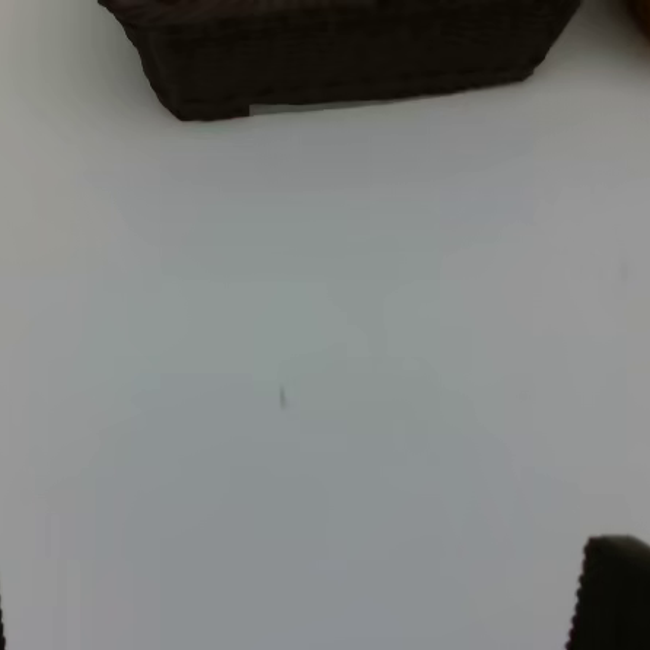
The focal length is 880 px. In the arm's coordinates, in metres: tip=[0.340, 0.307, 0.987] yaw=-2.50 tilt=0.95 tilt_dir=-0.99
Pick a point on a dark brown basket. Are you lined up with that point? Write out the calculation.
Dark brown basket: pixel (216, 57)
Going straight down, the gripper lands: below the picture
Error right in the picture ≈ -0.006 m
Error up in the picture ≈ 0.343 m
Picture right, in the arm's axes = (cos(yaw), sin(yaw)) = (cos(-2.50), sin(-2.50)) = (-0.801, -0.598)
Picture up, in the arm's axes = (-sin(yaw), cos(yaw)) = (0.598, -0.801)
Move = error right × picture right + error up × picture up = -0.006 × (-0.801, -0.598) + 0.343 × (0.598, -0.801) = (0.210, -0.271) m
Goal = tip + move = (0.340, 0.307) + (0.210, -0.271) = (0.550, 0.036) m
Length of the move = √(0.210² + (-0.271)²) = 0.343 m
Lined up (within 0.02 m)? 0.343 ≥ 0.02, so no
